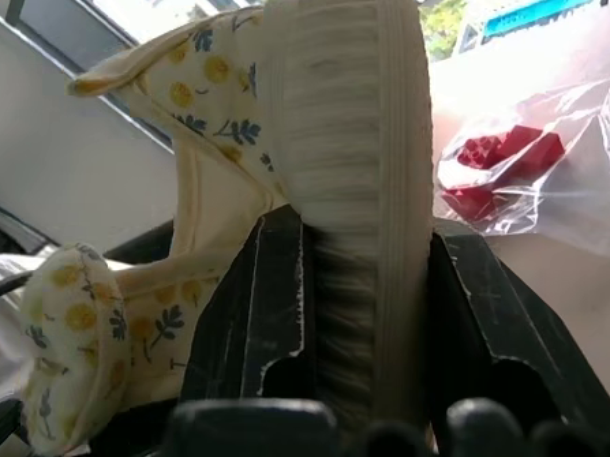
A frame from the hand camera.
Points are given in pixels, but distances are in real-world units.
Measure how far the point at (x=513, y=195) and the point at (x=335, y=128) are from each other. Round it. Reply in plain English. From the point at (x=513, y=195) to the point at (x=335, y=128) it is 31 cm.
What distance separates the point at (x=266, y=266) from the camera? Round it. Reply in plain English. The estimated depth of the point at (x=266, y=266) from the camera is 7 cm.
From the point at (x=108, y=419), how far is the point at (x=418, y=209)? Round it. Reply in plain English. Taking depth into account, the point at (x=108, y=419) and the point at (x=418, y=209) are 8 cm apart.
